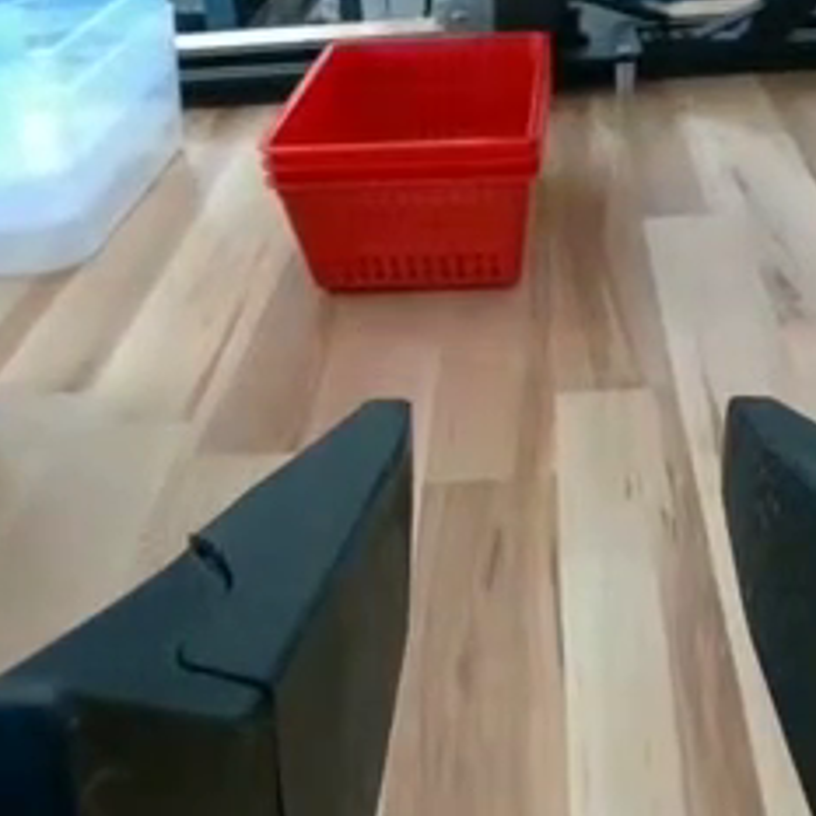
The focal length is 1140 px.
Please report the distance between the lens and the red baskets. (Unit: cm) Answer in JSON.
Answer: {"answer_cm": 45}
Let's figure out how wide the red baskets is. (Unit: cm) Answer in JSON.
Answer: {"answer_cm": 11}
